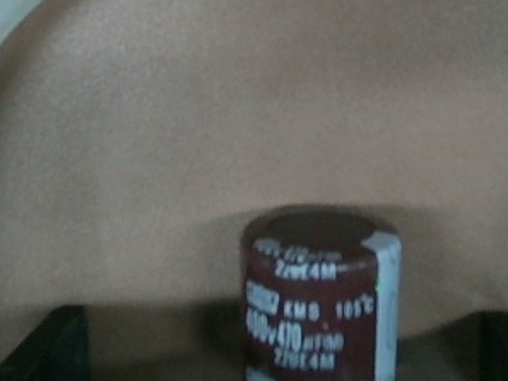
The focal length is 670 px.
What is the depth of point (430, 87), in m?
0.133
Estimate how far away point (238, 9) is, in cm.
13.2
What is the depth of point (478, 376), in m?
0.143
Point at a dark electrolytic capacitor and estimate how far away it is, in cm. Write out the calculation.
Position in the image: (318, 267)
Edge pixels: (245, 351), (395, 351)
Size in pixels = 395 - 245 = 150 px
True size: about 2.7 cm
Depth = focal length * true size / size in pixels = 670 * 2.7 / 150 = 12.1 cm
